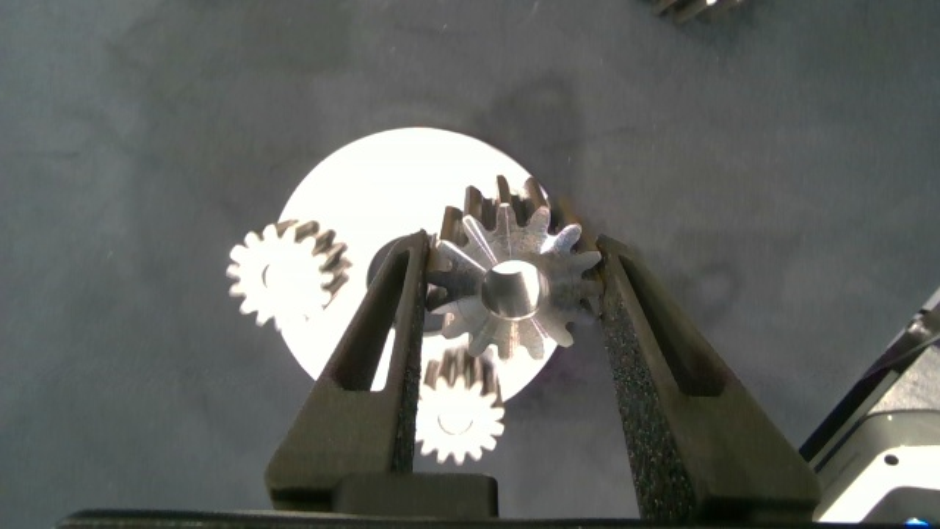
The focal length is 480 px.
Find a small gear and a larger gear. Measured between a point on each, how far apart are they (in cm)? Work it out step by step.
Small gear: pixel (288, 266), depth ≈ 18.4 cm
Larger gear: pixel (514, 285), depth ≈ 11.2 cm
Offset in the image plane ≈ 8.1 cm
Depth offset = 18.4 - 11.2 = 7.2 cm
Total distance = sqrt(offset in the image plane^2 + depth offset^2) = sqrt(8.1^2 + 7.2^2) = 10.8 cm
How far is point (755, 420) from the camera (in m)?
0.07
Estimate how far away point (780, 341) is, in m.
0.23
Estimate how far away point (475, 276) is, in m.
0.11
